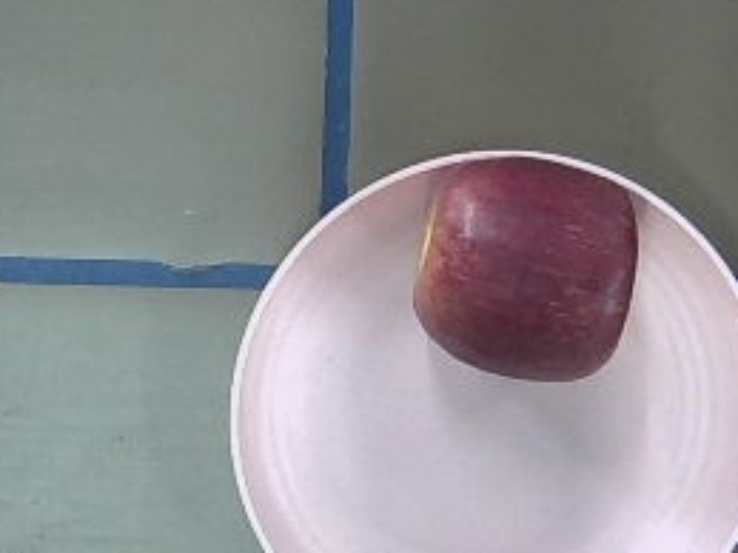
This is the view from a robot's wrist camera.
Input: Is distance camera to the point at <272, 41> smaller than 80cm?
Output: Yes.
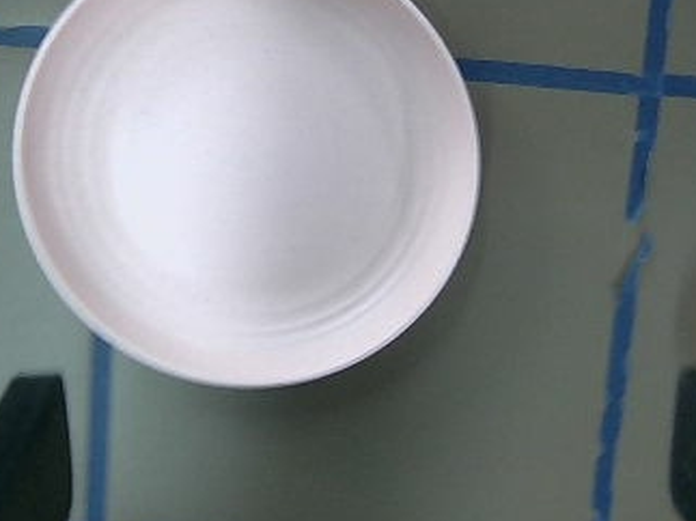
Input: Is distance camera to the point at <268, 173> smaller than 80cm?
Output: Yes.
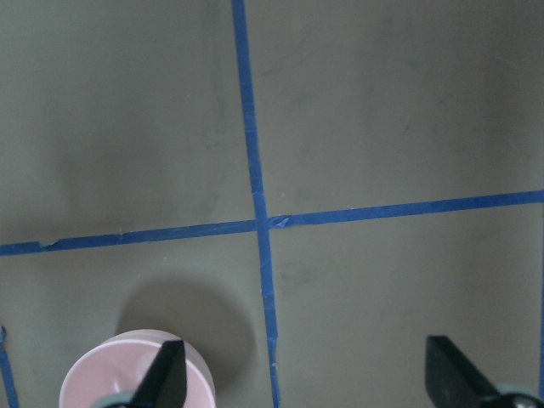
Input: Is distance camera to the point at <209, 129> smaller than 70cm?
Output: Yes.
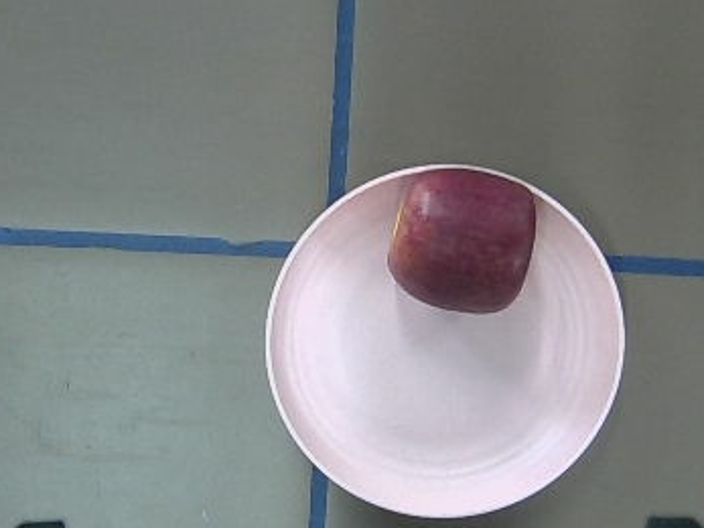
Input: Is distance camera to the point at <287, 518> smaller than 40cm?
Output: No.
